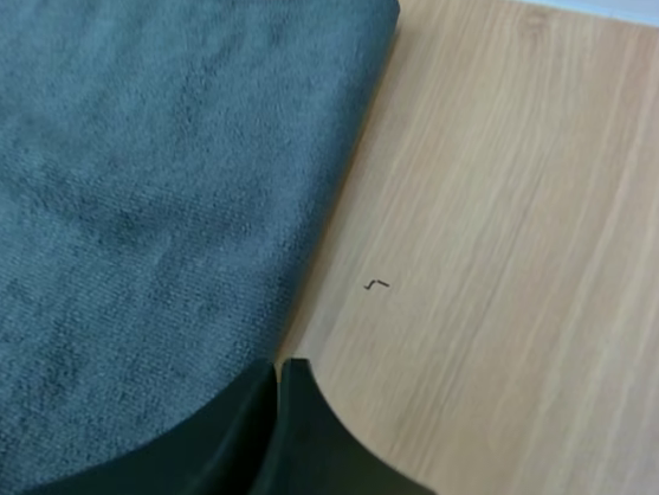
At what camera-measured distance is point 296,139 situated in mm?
203

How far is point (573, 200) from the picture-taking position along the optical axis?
17.4 cm

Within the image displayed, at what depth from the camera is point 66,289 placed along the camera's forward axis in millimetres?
204

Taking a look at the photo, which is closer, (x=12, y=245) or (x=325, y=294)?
(x=325, y=294)

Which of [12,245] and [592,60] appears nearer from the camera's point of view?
[592,60]

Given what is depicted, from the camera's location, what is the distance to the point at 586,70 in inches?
7.46

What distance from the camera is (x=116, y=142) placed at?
0.735 feet

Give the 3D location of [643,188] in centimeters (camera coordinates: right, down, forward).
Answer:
(11.8, -2.2, 17.0)

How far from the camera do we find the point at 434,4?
215mm

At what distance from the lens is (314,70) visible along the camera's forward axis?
0.212 m

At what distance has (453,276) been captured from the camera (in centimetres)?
17.5

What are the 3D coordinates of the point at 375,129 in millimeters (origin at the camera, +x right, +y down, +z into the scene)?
(20, -51, 201)

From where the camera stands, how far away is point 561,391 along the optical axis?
0.509ft

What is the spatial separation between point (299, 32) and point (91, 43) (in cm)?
11.8

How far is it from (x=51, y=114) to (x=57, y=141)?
19 mm

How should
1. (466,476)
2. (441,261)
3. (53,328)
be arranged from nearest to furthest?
(466,476) → (441,261) → (53,328)

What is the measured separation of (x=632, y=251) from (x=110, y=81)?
0.251 meters

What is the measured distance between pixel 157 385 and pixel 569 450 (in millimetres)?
153

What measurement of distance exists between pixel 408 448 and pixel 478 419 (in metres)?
0.026

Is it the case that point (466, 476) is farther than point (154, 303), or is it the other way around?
point (154, 303)

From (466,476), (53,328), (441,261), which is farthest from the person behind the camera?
(53,328)

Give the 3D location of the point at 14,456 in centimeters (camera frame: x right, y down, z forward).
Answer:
(-12.7, 8.4, 18.3)

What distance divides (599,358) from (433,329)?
0.187ft
